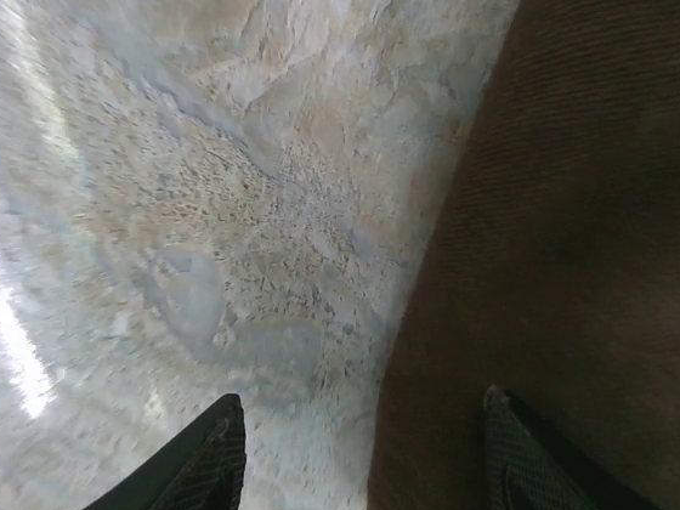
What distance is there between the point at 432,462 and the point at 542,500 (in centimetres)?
4.1

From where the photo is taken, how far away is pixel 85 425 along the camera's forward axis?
11.0 centimetres

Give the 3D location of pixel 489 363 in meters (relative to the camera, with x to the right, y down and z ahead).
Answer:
(0.033, 0.024, 0.103)

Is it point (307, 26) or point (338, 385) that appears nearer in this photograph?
point (307, 26)

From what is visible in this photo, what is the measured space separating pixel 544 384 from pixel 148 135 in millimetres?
97

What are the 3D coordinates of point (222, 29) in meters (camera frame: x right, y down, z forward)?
(-0.023, -0.043, 0.091)

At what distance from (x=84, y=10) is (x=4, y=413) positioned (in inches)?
3.33

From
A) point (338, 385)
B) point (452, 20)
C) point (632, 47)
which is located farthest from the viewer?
point (338, 385)

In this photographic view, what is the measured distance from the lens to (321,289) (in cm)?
11.4

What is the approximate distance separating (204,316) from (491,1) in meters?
0.10

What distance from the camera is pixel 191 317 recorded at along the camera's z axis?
0.356 feet

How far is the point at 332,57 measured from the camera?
98 millimetres

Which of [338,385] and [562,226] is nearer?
[562,226]

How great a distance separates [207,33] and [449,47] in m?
0.05

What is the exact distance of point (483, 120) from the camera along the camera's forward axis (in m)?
0.10

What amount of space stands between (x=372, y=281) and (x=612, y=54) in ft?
0.22

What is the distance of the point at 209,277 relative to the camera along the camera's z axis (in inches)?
4.19

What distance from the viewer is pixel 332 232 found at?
0.362ft

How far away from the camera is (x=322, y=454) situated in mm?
130

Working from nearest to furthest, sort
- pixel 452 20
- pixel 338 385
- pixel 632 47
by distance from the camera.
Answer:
pixel 632 47, pixel 452 20, pixel 338 385

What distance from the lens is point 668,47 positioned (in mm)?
80

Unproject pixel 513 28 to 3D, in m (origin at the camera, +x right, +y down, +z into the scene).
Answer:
(0.036, -0.047, 0.097)

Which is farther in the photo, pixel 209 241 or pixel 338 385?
pixel 338 385
